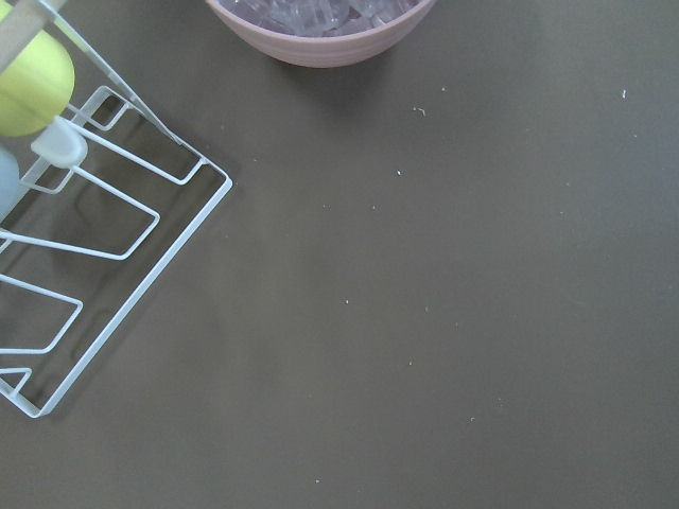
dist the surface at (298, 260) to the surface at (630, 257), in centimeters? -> 25.6cm
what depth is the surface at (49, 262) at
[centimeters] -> 38.2cm
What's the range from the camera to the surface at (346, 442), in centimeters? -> 36.2cm
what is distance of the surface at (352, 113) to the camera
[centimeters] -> 39.8cm
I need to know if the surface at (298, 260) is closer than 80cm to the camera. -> yes
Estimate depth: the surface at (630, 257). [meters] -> 0.380m
